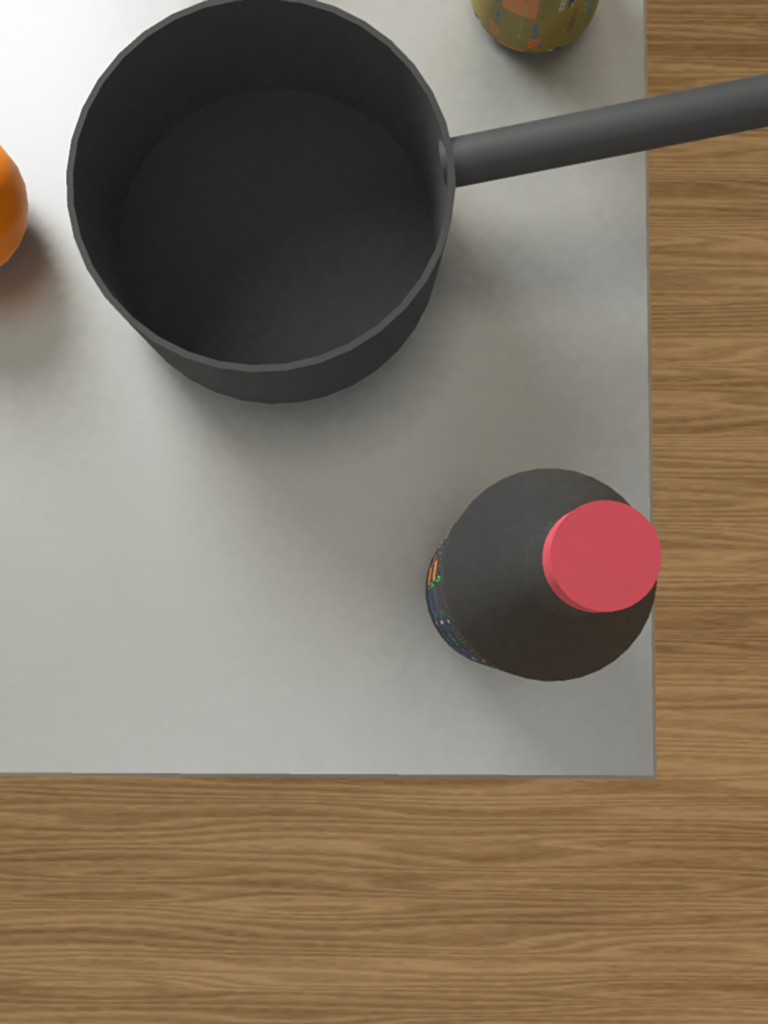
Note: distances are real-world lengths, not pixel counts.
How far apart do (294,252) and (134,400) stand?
11.0 cm

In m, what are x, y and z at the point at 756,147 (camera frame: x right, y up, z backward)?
(0.367, 0.359, -1.302)

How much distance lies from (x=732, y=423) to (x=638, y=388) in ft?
2.123

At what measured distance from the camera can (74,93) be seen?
67.8 centimetres

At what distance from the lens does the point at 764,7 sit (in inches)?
51.76

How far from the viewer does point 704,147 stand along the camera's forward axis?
1.302 metres

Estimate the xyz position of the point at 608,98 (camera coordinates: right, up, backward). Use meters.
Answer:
(0.115, 0.212, -0.678)

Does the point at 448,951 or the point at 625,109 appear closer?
the point at 625,109

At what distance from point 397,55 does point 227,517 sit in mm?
233

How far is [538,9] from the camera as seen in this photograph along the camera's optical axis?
2.059 ft

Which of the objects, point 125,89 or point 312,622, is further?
point 312,622

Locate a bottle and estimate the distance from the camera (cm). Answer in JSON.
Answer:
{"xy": [545, 576], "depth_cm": 37.7}

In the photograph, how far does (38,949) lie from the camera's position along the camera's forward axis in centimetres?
123.0

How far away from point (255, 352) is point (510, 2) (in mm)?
208

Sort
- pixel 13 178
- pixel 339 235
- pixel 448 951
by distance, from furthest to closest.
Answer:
pixel 448 951 → pixel 339 235 → pixel 13 178

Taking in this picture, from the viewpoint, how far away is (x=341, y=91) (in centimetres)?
66.1

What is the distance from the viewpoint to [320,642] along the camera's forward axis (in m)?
0.653

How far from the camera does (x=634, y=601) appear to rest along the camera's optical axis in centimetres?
35.5
